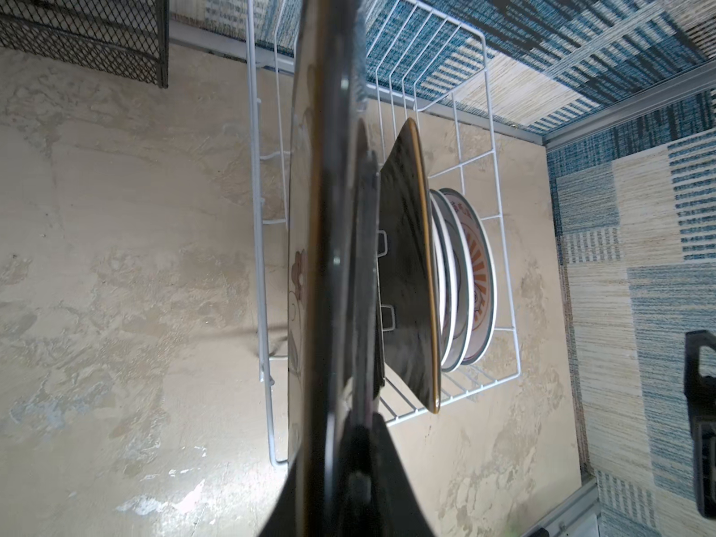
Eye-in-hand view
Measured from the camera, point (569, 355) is 71.4 cm away.
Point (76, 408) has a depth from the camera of 26.2 cm.
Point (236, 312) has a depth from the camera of 33.7 cm.
